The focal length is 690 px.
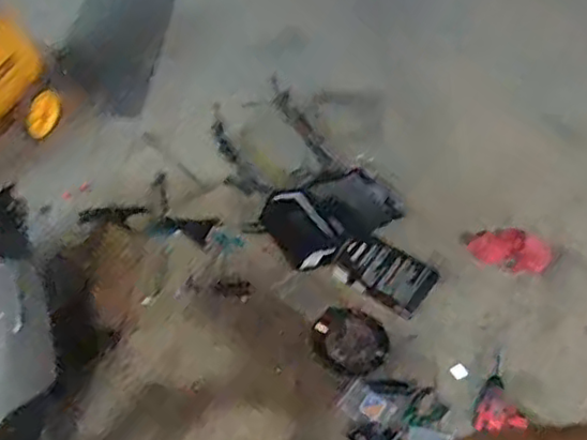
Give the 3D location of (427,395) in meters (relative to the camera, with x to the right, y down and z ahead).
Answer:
(0.280, 0.366, 1.425)

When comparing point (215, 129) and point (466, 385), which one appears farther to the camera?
point (215, 129)

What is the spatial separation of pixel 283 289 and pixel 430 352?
0.347 meters

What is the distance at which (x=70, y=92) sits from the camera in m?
2.026

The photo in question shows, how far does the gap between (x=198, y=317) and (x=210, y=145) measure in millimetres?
524

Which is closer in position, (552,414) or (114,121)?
(552,414)

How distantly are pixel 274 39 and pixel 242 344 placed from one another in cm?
98.7

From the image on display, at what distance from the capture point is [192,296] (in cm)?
154.1

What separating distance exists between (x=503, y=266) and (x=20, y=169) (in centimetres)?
126.5

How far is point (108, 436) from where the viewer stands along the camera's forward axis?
1.275m

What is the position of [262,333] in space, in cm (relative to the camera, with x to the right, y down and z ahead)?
(-6.4, 24.0, 144.9)

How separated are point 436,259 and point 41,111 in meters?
1.071

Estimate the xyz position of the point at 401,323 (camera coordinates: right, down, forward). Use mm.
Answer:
(238, 230, 1515)

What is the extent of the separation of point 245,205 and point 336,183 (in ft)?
0.783

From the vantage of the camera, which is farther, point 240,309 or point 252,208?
point 252,208

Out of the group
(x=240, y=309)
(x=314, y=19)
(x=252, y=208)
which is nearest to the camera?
(x=240, y=309)

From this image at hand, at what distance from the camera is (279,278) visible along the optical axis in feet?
5.057

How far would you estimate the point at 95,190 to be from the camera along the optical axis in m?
1.845

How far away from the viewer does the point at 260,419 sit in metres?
1.352

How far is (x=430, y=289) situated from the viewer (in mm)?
1583

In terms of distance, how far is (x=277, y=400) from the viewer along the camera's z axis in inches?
54.17

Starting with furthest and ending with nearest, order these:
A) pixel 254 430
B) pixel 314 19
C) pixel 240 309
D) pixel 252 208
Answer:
pixel 314 19, pixel 252 208, pixel 240 309, pixel 254 430

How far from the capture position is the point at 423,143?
5.615 ft
